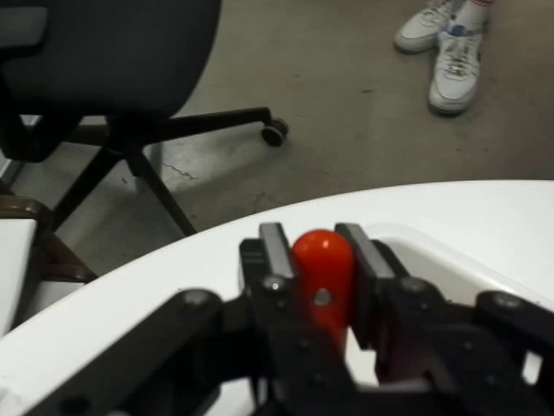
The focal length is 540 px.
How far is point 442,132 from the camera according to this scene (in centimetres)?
138.1

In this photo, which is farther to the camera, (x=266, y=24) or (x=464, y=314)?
(x=266, y=24)

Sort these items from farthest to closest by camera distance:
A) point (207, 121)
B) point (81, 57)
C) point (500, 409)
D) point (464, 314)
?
point (207, 121), point (81, 57), point (464, 314), point (500, 409)

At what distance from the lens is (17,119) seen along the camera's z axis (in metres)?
0.854

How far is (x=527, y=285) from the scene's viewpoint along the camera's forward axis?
32.8 cm

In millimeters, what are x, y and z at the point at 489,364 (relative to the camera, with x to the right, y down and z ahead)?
(37, 28, 101)

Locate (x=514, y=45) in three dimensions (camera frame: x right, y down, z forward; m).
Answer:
(0.630, -0.435, 1.527)

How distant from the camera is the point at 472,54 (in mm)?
1381

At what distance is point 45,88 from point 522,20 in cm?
132.5

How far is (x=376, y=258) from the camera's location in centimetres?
15.0

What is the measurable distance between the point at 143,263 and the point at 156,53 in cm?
60.2

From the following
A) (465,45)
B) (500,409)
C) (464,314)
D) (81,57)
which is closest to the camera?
(500,409)

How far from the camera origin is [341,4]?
1.743 m

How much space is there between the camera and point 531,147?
132.5cm

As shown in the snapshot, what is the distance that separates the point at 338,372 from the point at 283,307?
2.9cm

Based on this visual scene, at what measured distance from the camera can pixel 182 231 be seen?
128.8 centimetres

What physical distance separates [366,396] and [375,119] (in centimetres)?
138.6

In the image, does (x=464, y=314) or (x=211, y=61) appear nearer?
(x=464, y=314)

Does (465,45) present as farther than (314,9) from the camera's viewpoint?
No

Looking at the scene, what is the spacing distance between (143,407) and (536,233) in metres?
0.309

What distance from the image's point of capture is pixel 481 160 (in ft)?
4.336

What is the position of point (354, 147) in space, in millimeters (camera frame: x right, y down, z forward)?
(191, -154, 1389)

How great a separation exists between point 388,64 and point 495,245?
4.222 feet
